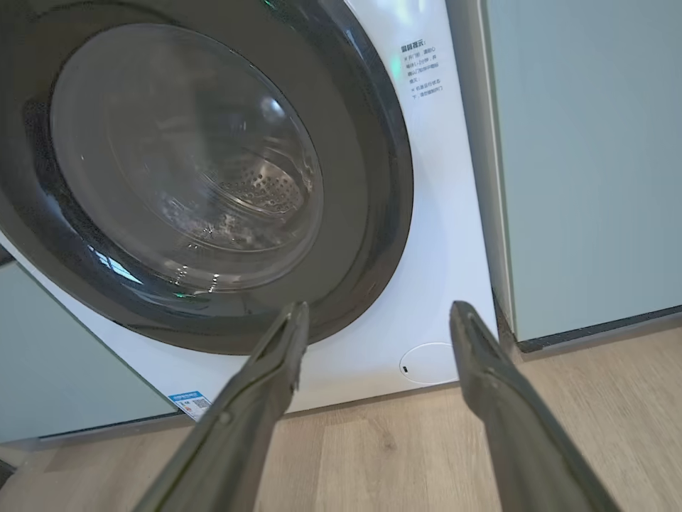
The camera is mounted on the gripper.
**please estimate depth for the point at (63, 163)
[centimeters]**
The camera is 42.5 cm from the point at (63, 163).

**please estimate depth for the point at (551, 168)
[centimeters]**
The camera is 39.5 cm from the point at (551, 168).

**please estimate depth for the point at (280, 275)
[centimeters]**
The camera is 48.3 cm from the point at (280, 275).

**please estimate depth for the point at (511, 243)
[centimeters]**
The camera is 45.3 cm from the point at (511, 243).

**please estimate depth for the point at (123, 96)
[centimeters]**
The camera is 39.2 cm from the point at (123, 96).

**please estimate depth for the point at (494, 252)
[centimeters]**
The camera is 47.6 cm from the point at (494, 252).

